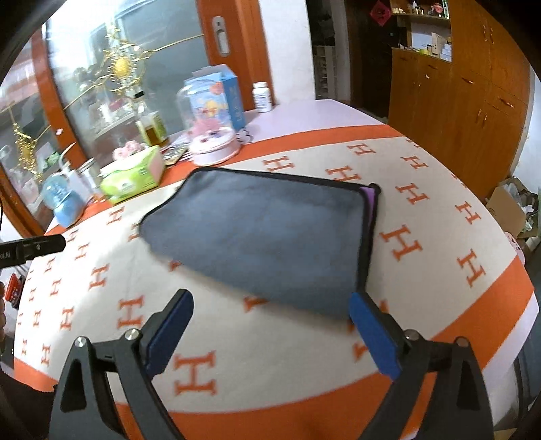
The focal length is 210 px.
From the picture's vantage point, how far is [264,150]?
15.81 inches

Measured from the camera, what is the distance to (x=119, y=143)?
61.3 centimetres

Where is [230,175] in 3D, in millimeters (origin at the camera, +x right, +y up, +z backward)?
(-69, 97, -335)

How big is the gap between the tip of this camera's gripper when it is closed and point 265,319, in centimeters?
7.6

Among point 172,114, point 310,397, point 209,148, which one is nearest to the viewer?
point 310,397

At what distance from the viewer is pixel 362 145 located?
0.379 meters

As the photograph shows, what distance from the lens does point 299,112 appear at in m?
0.556

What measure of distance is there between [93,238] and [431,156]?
0.749 metres

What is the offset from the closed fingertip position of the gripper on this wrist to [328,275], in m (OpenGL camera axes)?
(0.053, -0.003, -0.058)

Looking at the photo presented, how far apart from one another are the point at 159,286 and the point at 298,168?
0.282 m

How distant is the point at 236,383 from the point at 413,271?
0.218 meters

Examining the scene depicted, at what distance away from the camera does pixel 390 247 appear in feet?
0.715

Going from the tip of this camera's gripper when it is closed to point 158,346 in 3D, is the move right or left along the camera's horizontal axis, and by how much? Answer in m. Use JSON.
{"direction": "left", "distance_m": 0.047}

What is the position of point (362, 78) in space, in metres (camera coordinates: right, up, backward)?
(1.328, 2.231, -2.144)

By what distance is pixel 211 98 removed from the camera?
31.5 centimetres

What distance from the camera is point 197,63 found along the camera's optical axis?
1.621ft

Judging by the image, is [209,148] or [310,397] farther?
[209,148]

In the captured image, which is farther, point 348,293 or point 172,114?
point 172,114

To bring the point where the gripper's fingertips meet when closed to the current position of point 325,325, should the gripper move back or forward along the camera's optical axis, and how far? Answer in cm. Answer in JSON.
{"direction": "forward", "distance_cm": 4.7}

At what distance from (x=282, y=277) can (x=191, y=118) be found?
33.7 centimetres

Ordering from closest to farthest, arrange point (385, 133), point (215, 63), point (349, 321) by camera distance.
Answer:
point (349, 321)
point (385, 133)
point (215, 63)

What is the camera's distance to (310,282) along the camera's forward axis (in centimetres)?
18.7

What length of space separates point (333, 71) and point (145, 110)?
119.49 inches

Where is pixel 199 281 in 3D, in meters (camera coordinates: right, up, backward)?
(-0.083, -0.057, -0.225)

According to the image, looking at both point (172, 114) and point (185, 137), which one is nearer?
point (185, 137)

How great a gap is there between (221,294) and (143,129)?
1.779 feet

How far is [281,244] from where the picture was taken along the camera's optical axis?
22.8 cm
